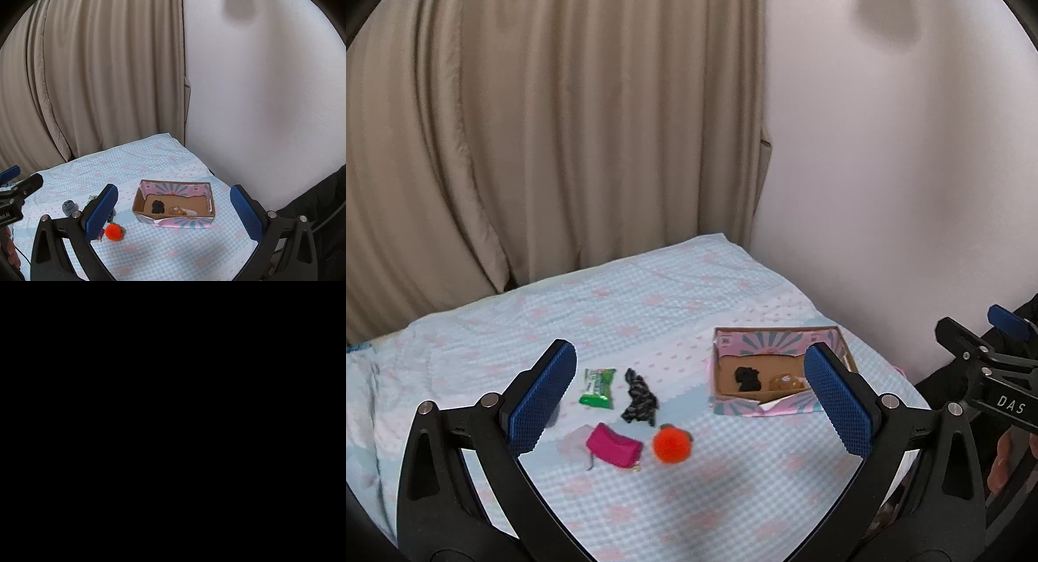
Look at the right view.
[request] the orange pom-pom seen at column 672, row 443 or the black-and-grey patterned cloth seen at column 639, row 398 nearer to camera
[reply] That would be the orange pom-pom.
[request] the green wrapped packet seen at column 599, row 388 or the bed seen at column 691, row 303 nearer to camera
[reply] That would be the green wrapped packet.
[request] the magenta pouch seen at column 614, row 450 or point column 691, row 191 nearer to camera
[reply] That would be the magenta pouch seen at column 614, row 450.
